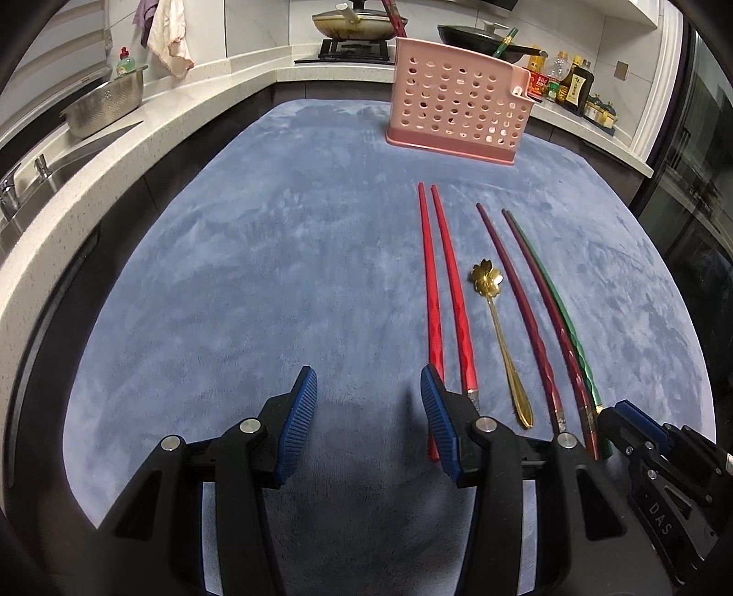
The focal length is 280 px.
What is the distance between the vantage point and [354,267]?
19.4 cm

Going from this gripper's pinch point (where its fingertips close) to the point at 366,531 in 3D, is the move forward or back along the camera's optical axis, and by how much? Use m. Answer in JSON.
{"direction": "back", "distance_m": 0.029}

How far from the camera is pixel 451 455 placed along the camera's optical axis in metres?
0.07

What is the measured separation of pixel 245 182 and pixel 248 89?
379mm

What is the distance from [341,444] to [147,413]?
120mm

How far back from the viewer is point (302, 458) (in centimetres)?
12.1

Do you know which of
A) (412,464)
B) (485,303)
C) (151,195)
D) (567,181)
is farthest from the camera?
(567,181)

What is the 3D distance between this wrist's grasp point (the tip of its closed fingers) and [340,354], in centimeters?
3.0

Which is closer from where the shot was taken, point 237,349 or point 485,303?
point 237,349

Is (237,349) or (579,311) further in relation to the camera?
(579,311)

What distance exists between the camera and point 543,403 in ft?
0.47

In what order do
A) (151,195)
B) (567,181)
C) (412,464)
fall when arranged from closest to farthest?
(412,464), (151,195), (567,181)

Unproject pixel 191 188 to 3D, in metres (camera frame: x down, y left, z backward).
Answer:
(-0.122, 0.196, -0.253)

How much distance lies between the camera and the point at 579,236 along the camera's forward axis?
24.9 centimetres

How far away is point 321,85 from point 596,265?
2.349 ft

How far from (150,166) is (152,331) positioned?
240mm

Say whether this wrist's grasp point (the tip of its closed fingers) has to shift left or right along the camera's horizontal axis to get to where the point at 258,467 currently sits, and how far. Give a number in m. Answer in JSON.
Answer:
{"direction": "left", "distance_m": 0.030}

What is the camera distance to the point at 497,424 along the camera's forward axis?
75mm

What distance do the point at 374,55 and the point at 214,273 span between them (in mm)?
919

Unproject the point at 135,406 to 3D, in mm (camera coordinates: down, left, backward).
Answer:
(68, 144, -121)

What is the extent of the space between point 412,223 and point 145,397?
0.24 metres

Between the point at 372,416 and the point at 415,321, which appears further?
the point at 415,321

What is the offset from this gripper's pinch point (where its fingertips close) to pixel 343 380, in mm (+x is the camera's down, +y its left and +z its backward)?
(10, 12, -17)

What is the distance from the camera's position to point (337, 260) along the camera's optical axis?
0.20 m

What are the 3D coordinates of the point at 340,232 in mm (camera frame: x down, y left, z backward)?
(-51, 21, -215)

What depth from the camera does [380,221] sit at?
226mm

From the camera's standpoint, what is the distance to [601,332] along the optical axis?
174 mm
